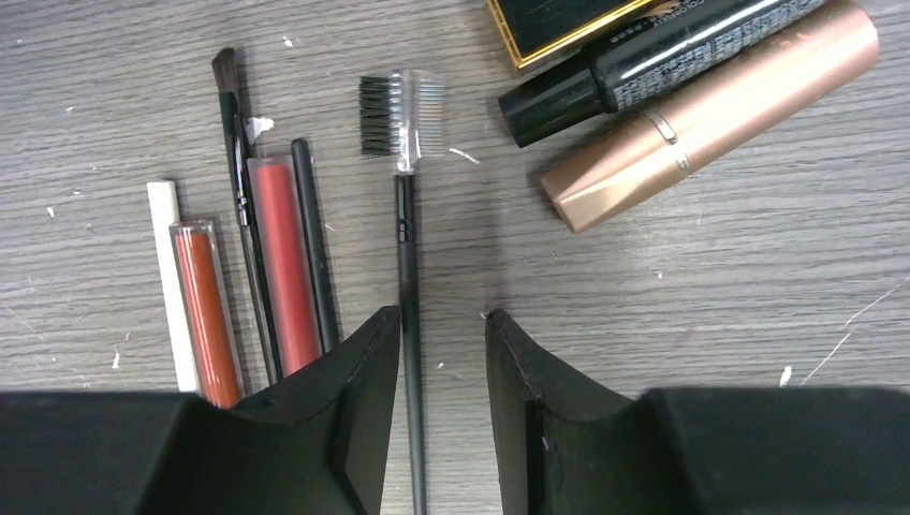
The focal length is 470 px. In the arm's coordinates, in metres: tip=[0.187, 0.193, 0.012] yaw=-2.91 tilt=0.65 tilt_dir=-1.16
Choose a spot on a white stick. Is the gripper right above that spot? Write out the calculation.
White stick: pixel (169, 268)
Spot straight below the gripper: (441, 315)
Offset right in the image ≈ -0.092 m
Offset up in the image ≈ 0.014 m
Image right, in the arm's axes = (cos(yaw), sin(yaw)) = (cos(-2.91), sin(-2.91)) = (-0.973, -0.230)
Image up, in the arm's axes = (-sin(yaw), cos(yaw)) = (0.230, -0.973)
Move = offset right × image right + offset up × image up = -0.092 × (-0.973, -0.230) + 0.014 × (0.230, -0.973) = (0.093, 0.008) m
Goal = tip + move = (0.187, 0.193) + (0.093, 0.008) = (0.280, 0.201) m
Length of the move = √(0.093² + 0.008²) = 0.093 m
Lined up (within 0.02 m)? 0.093 ≥ 0.02, so no
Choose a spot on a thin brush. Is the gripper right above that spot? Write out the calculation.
Thin brush: pixel (238, 193)
Spot straight below the gripper: (441, 315)
Offset right in the image ≈ -0.063 m
Offset up in the image ≈ 0.039 m
Image right, in the arm's axes = (cos(yaw), sin(yaw)) = (cos(-2.91), sin(-2.91)) = (-0.973, -0.230)
Image up, in the arm's axes = (-sin(yaw), cos(yaw)) = (0.230, -0.973)
Move = offset right × image right + offset up × image up = -0.063 × (-0.973, -0.230) + 0.039 × (0.230, -0.973) = (0.070, -0.023) m
Goal = tip + move = (0.187, 0.193) + (0.070, -0.023) = (0.257, 0.170) m
Length of the move = √(0.070² + (-0.023)²) = 0.074 m
Lined up (within 0.02 m)? 0.074 ≥ 0.02, so no
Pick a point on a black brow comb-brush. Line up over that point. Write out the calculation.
Black brow comb-brush: pixel (406, 182)
Spot straight below the gripper: (441, 315)
Offset right in the image ≈ -0.011 m
Offset up in the image ≈ 0.043 m
Image right, in the arm's axes = (cos(yaw), sin(yaw)) = (cos(-2.91), sin(-2.91)) = (-0.973, -0.230)
Image up, in the arm's axes = (-sin(yaw), cos(yaw)) = (0.230, -0.973)
Move = offset right × image right + offset up × image up = -0.011 × (-0.973, -0.230) + 0.043 × (0.230, -0.973) = (0.021, -0.039) m
Goal = tip + move = (0.187, 0.193) + (0.021, -0.039) = (0.208, 0.154) m
Length of the move = √(0.021² + (-0.039)²) = 0.044 m
Lined up already (within 0.02 m)? 0.044 ≥ 0.02, so no
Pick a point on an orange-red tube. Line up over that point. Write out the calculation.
Orange-red tube: pixel (206, 306)
Spot straight below the gripper: (441, 315)
Offset right in the image ≈ -0.078 m
Offset up in the image ≈ 0.002 m
Image right, in the arm's axes = (cos(yaw), sin(yaw)) = (cos(-2.91), sin(-2.91)) = (-0.973, -0.230)
Image up, in the arm's axes = (-sin(yaw), cos(yaw)) = (0.230, -0.973)
Move = offset right × image right + offset up × image up = -0.078 × (-0.973, -0.230) + 0.002 × (0.230, -0.973) = (0.076, 0.016) m
Goal = tip + move = (0.187, 0.193) + (0.076, 0.016) = (0.263, 0.209) m
Length of the move = √(0.076² + 0.016²) = 0.078 m
Lined up already (within 0.02 m)? 0.078 ≥ 0.02, so no
